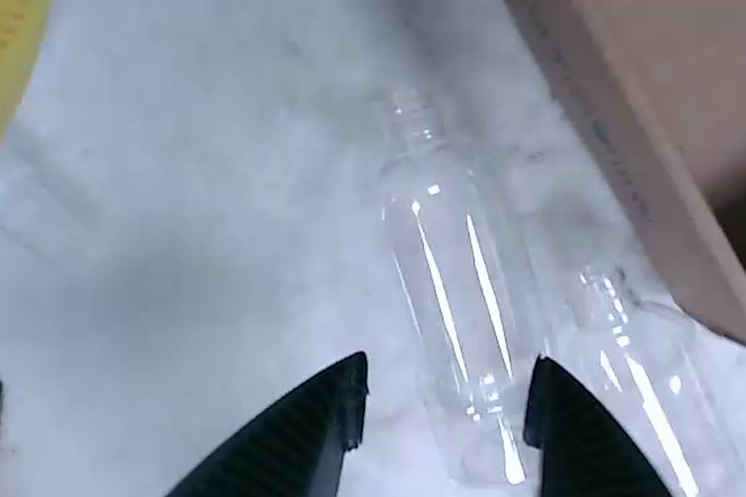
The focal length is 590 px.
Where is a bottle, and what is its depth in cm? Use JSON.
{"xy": [461, 260], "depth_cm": 19.6}
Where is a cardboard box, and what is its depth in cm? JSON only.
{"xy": [691, 97], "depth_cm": 18.2}
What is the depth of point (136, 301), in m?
0.196
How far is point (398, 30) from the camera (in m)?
0.178
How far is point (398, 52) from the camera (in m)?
0.179
